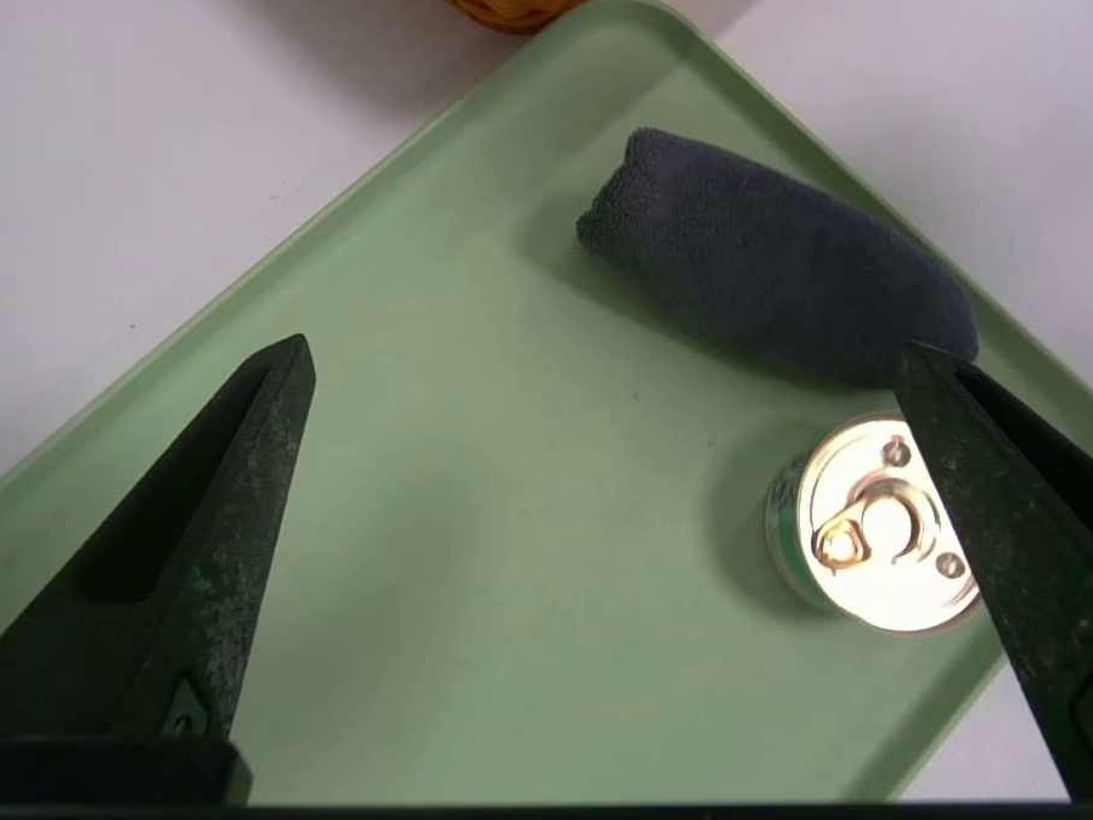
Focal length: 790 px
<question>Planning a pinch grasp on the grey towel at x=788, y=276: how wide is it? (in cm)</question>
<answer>About 5.6 centimetres</answer>
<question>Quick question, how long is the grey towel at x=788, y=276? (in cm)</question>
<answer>About 12.6 centimetres</answer>
